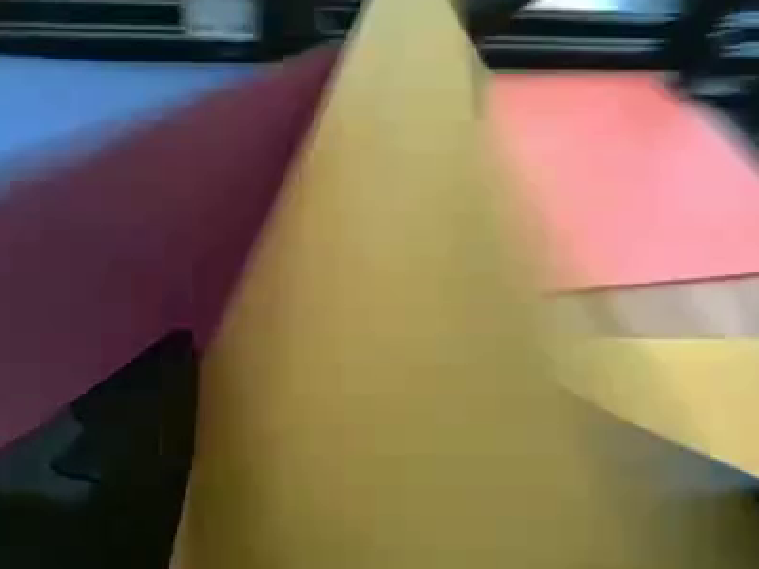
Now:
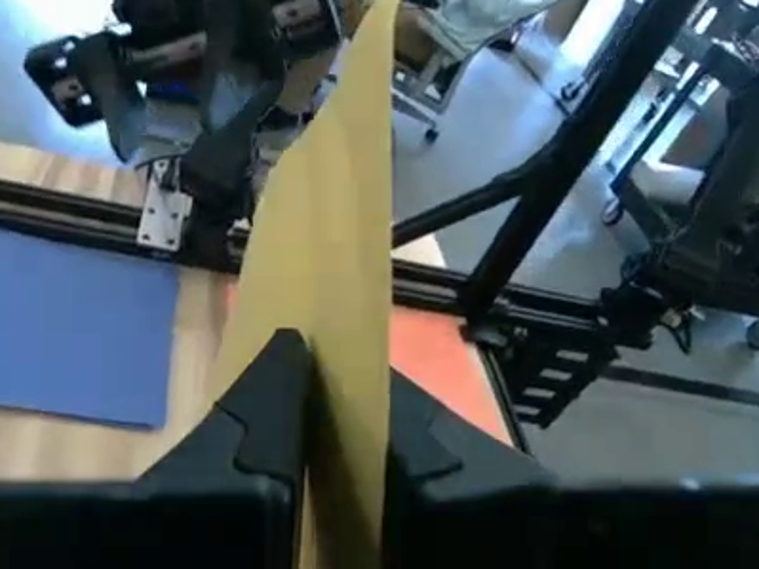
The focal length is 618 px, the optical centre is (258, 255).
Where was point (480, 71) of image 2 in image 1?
out of view
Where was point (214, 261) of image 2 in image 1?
[303, 40]
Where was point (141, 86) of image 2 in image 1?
out of view
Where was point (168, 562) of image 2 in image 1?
on the gripper
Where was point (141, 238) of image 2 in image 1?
[195, 31]
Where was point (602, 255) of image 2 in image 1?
hidden
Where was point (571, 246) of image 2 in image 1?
hidden
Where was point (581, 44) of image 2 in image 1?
out of view
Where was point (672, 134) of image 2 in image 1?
out of view
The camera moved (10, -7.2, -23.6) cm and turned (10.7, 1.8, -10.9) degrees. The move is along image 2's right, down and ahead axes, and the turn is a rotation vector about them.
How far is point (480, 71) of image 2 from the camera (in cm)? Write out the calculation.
In image 1: out of view, so can't triangulate
Depth by eye ≈ 405.0 cm
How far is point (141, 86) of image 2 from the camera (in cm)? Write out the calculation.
In image 1: out of view, so can't triangulate
Depth by eye ≈ 37.3 cm
